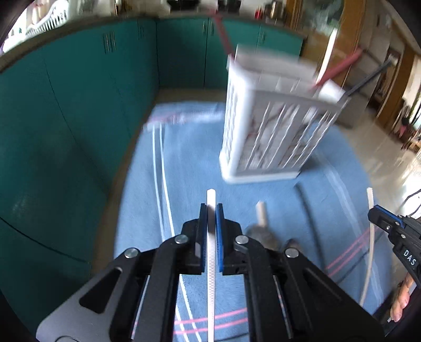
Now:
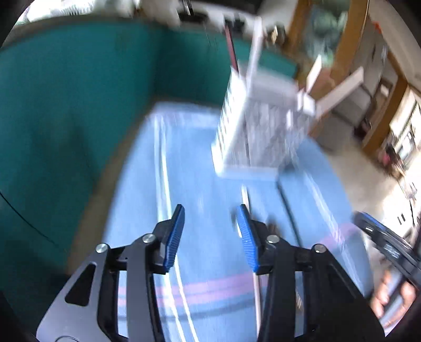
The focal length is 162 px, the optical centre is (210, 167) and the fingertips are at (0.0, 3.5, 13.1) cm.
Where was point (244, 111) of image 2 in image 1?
[249, 112]
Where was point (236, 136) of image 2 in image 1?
[242, 140]
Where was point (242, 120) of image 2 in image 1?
[248, 121]
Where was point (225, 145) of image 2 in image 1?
[230, 152]
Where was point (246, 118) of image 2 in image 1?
[253, 117]
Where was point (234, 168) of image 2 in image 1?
[244, 175]
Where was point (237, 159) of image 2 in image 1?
[246, 165]
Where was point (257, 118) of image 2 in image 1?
[268, 113]
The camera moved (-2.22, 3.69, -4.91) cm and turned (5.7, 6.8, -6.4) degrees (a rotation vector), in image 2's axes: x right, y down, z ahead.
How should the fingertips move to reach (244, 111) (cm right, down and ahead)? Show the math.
Match in image 1: (249, 112)
Lens distortion: small
With the camera's turn undone = (249, 112) rotated by (-5.7, -6.8, 6.4) degrees = (233, 134)
Disparity in y = 134 - 111 = 23 px
Pixels from centre = 134 - 167 = -33 px
Depth = (focal length * move down - pixels from centre * move ahead) / disparity = (162 * 3.69 - (-33) * (-4.91)) / 23 = (597.78 - 162.03) / 23 = 435.75 / 23 = 18.9 cm
Right of the camera: about 4.1 cm
Down from the camera: about -6.9 cm
Offset = (right, down, depth) - fingertips = (4.1, -6.9, 18.9) - (0.0, 3.5, 13.1) = (4.1, -10.4, 5.8) cm
Between the fingers? no
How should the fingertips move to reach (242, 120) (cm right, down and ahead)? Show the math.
Match in image 1: (248, 121)
Lens distortion: small
With the camera's turn undone = (248, 121) rotated by (-5.7, -6.8, 6.4) degrees = (231, 142)
Disparity in y = 142 - 120 = 22 px
Pixels from centre = 142 - 167 = -25 px
Depth = (focal length * move down - pixels from centre * move ahead) / disparity = (162 * 3.69 - (-25) * (-4.91)) / 22 = (597.78 - 122.75) / 22 = 475.03 / 22 = 21.6 cm
Right of the camera: about 4.4 cm
Down from the camera: about -6.5 cm
Offset = (right, down, depth) - fingertips = (4.4, -6.5, 21.6) - (0.0, 3.5, 13.1) = (4.4, -10.0, 8.5) cm
Between the fingers? no
